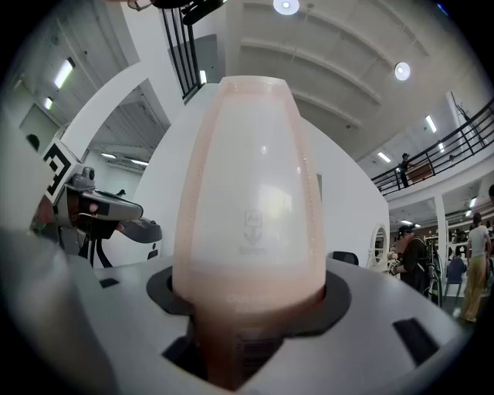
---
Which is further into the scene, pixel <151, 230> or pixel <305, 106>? pixel <305, 106>
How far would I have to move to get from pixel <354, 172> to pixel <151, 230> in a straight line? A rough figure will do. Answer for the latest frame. 2.5 m
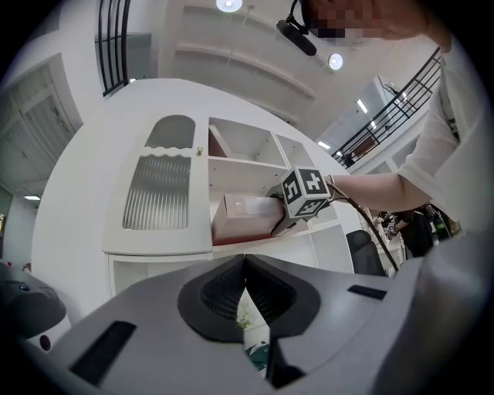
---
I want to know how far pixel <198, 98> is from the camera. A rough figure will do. 1.0 m
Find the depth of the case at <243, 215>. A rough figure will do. 0.2 m
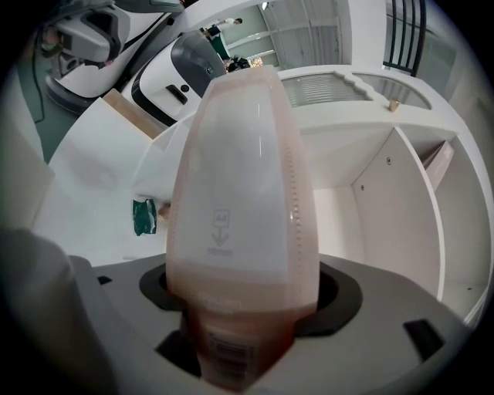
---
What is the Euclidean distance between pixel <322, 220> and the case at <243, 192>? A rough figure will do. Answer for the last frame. 0.3 m
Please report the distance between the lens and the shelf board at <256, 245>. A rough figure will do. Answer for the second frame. 0.3 m
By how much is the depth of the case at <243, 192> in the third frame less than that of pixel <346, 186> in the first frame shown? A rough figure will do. 1.3 m
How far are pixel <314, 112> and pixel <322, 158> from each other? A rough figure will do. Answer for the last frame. 0.1 m
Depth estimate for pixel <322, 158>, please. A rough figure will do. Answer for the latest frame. 0.2 m
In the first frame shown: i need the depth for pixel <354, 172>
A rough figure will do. 1.4 m
